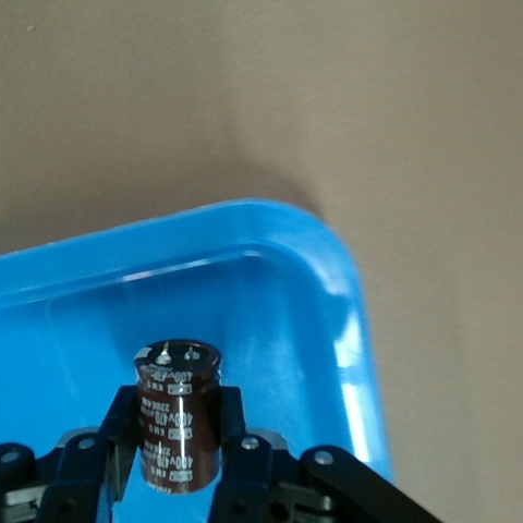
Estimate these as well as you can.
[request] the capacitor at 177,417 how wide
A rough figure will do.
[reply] 3 centimetres
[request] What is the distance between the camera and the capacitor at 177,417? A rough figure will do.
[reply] 13 centimetres
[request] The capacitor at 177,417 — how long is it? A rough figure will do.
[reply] 5 centimetres
